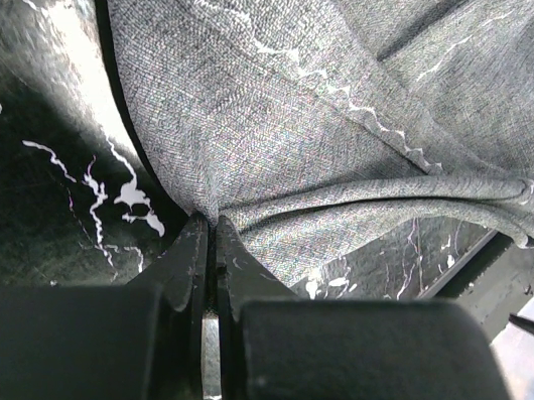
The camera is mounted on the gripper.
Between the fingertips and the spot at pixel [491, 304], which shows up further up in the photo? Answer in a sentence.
The fingertips are further up in the photo.
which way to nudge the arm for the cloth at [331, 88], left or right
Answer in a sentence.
To grasp the cloth, the jaws have to slide right.
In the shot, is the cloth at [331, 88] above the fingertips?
Yes.
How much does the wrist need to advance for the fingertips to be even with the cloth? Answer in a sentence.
Depth-wise, along the approach, the cloth lies in front of the fingers by 4.6 centimeters.
